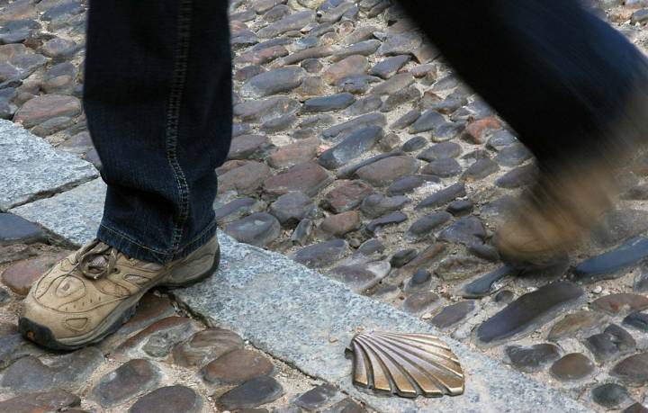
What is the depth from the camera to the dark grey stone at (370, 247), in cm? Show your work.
Edge pixels: (356, 250), (384, 245)
Real size across the line of sight: about 7.0 cm
Apparent size = sqrt((384 - 356)^2 + (250 - 245)^2) = 28 px
Focal length: about 1090 px
Depth = focal length * real size / apparent size = 1090 * 7.0 / 28 = 272.5 cm
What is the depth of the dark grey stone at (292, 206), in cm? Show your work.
Edge pixels: (281, 225), (312, 198)
Real size across the line of sight: about 10.8 cm
Apparent size = sqrt((312 - 281)^2 + (225 - 198)^2) = 41 px
Depth = focal length * real size / apparent size = 1090 * 10.8 / 41 = 287.1 cm
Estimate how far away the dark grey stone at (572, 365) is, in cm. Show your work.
Edge pixels: (550, 373), (593, 363)
Real size across the line of sight: about 8.7 cm
Apparent size = sqrt((593 - 550)^2 + (373 - 363)^2) = 44 px
Depth = focal length * real size / apparent size = 1090 * 8.7 / 44 = 215.5 cm
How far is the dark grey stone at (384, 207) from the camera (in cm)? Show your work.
Edge pixels: (361, 212), (406, 196)
Real size across the line of sight: about 12.8 cm
Apparent size = sqrt((406 - 361)^2 + (212 - 196)^2) = 48 px
Depth = focal length * real size / apparent size = 1090 * 12.8 / 48 = 290.7 cm
